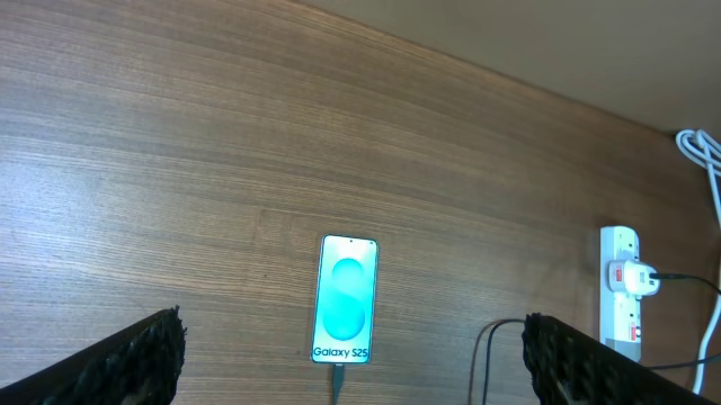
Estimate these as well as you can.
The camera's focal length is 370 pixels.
The left-right offset of the phone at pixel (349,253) with respect to the end effector is 0.6 inches to the left.
Moving straight along its axis, the tool tip reaches the level of the phone after 11.8 inches.
